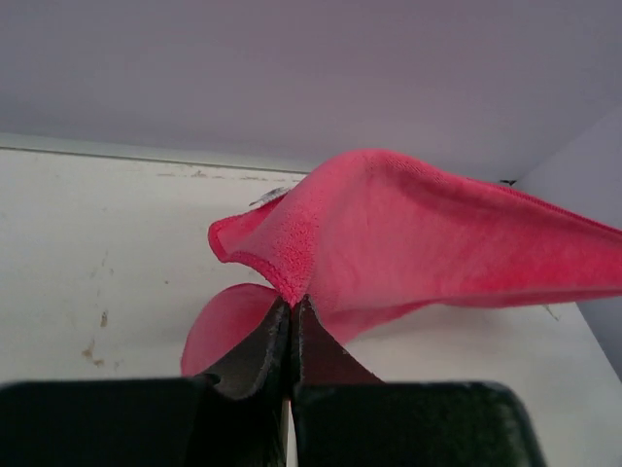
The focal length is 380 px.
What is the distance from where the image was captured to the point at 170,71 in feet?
1.364

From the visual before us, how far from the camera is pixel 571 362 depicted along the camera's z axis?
0.625 metres

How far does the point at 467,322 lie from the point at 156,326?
1.424 feet

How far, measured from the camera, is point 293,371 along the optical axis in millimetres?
78

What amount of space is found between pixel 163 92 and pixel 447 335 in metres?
0.487

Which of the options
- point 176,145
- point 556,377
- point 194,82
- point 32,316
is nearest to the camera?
point 32,316

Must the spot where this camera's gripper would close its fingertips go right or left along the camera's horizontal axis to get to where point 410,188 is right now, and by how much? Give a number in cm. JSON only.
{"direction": "right", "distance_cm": 6.3}

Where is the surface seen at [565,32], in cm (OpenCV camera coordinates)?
(33.7, -27.7, 50.9)

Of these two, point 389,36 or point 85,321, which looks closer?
point 85,321

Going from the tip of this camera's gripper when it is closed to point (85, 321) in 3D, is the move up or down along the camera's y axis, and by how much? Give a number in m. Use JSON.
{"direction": "down", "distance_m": 0.056}

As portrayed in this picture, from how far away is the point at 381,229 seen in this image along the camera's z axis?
222 mm

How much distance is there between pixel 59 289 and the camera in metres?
0.359

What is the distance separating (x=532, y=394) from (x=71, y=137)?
0.713m

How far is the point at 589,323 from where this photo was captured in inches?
28.01

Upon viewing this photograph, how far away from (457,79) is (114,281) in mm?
513

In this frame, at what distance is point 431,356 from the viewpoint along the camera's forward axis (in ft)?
1.666

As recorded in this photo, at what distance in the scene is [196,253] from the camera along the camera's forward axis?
43.8cm

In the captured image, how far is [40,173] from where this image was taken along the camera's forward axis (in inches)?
16.03

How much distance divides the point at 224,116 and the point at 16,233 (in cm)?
26.4

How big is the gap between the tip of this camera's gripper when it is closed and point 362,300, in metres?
0.072

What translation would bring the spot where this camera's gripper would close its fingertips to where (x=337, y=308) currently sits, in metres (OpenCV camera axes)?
(0.019, 0.013, 0.049)

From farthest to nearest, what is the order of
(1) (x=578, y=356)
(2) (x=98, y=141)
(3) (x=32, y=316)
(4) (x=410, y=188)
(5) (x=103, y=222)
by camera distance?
(1) (x=578, y=356) > (2) (x=98, y=141) > (5) (x=103, y=222) > (3) (x=32, y=316) > (4) (x=410, y=188)

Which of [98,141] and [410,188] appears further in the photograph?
[98,141]

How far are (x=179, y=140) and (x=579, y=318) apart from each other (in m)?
0.754

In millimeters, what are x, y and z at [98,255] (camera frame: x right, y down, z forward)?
(-227, 19, 390)

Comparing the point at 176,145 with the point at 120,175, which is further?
the point at 176,145

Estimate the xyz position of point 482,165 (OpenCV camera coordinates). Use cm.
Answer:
(34.0, -14.5, 77.5)
